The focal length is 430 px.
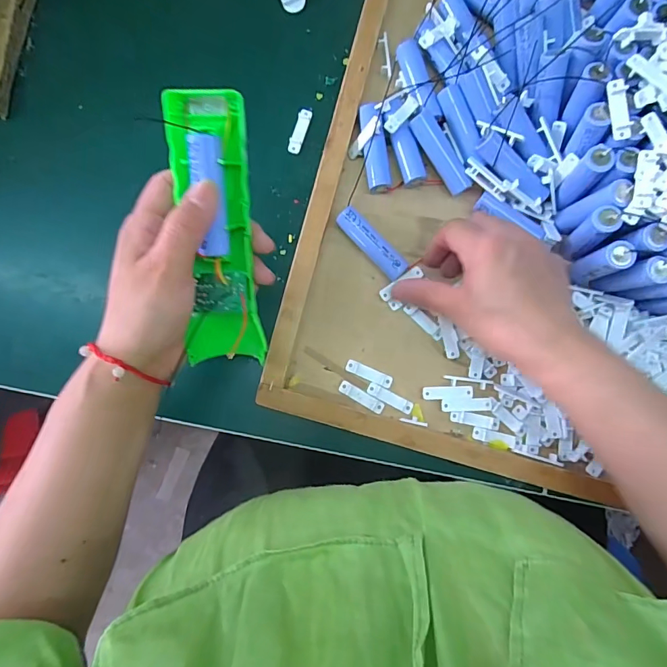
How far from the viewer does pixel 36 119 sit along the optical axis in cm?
37.5

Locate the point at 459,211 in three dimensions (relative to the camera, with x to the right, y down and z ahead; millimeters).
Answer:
(101, -97, 345)

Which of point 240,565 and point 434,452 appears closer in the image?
point 240,565

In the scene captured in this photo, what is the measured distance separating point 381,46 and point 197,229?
9.51 inches

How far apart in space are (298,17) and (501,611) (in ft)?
1.475

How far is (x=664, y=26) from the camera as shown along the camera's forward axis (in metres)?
0.282

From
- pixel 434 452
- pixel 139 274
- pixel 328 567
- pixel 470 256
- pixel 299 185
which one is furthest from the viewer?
pixel 299 185

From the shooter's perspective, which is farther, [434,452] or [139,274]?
[434,452]

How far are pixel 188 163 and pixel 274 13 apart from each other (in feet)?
0.747

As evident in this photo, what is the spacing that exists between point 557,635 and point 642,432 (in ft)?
0.408

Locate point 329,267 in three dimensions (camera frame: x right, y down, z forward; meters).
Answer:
(-0.003, -0.052, 0.342)

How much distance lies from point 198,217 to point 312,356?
5.66 inches

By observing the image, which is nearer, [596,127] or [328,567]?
[328,567]

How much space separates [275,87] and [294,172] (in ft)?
0.250

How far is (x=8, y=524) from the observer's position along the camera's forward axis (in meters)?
0.247

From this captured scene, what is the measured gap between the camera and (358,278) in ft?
1.119

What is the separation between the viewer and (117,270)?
24.3 cm

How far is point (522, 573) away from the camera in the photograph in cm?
20.5

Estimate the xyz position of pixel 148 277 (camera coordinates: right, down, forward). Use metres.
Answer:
(-0.100, -0.030, 0.233)

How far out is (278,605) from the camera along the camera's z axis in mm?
190

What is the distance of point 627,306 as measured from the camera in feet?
1.015

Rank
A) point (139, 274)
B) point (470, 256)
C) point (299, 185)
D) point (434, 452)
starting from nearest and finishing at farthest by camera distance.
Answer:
1. point (139, 274)
2. point (470, 256)
3. point (434, 452)
4. point (299, 185)

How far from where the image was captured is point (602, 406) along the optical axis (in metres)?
0.244
